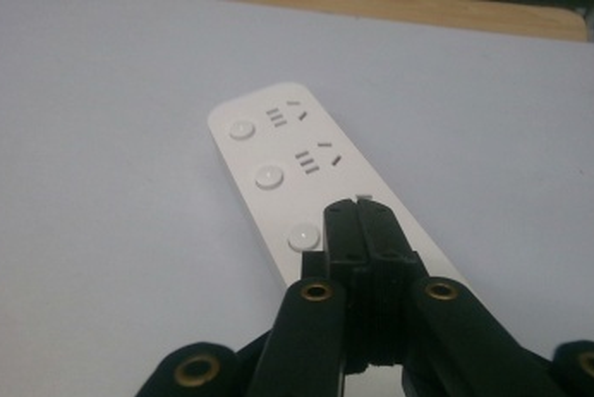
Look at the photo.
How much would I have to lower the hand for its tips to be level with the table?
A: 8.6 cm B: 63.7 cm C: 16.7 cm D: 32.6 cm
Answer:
A
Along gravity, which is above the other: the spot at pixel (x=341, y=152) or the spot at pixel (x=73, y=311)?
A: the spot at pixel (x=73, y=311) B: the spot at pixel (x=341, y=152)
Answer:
B
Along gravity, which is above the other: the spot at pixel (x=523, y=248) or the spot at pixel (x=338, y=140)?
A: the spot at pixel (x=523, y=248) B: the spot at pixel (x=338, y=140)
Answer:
B
